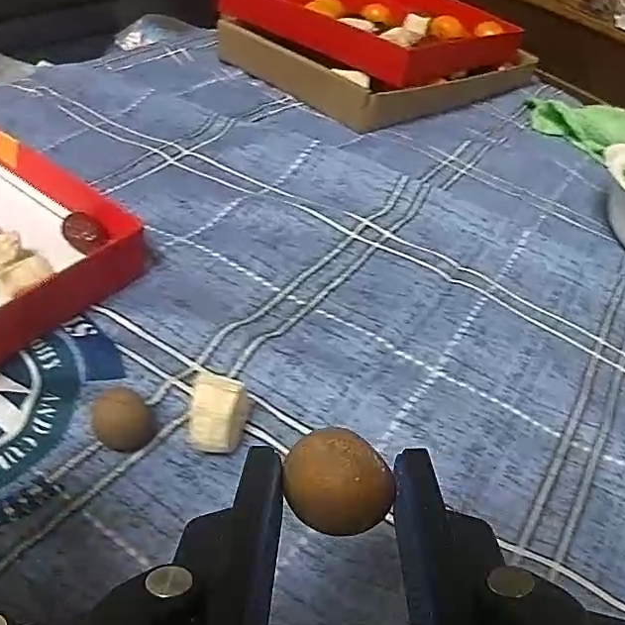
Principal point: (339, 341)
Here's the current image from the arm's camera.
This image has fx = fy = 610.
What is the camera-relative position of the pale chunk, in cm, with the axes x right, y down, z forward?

(-4.2, 3.2, 21.7)

